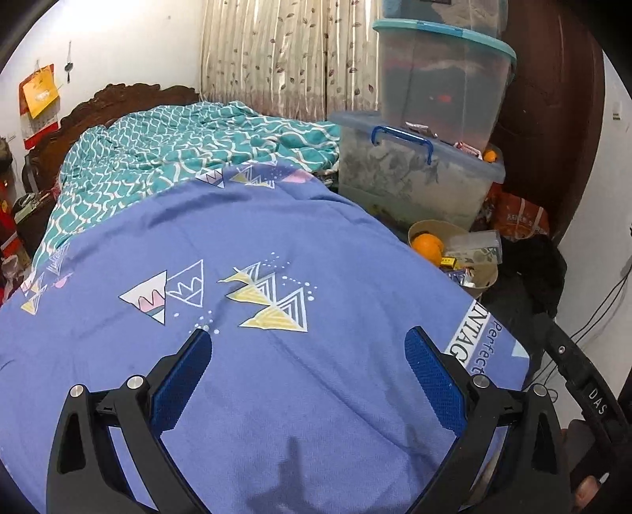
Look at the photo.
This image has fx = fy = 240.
Input: is pixel 315,320 nearer to camera compared to pixel 326,189
Reply YES or NO.
Output: YES
Input: What depth would a depth sensor at the camera report for pixel 305,186, in cm?
Output: 53.7
Input: Now determine: pixel 231,142 or pixel 348,421, which is farther from the camera?
Output: pixel 231,142
Input: Could you tell me how far apart pixel 315,320 and pixel 231,142 really are, in cm?
Output: 94.9
Input: If I drew a straight line from pixel 348,421 to pixel 110,235, how long would it be, in cm?
Output: 54.9
Input: Looking at this photo, what's the depth of pixel 110,235, in cm?
Output: 38.8
Input: Estimate how far from the lens pixel 417,197 is. [cm]
Output: 53.1
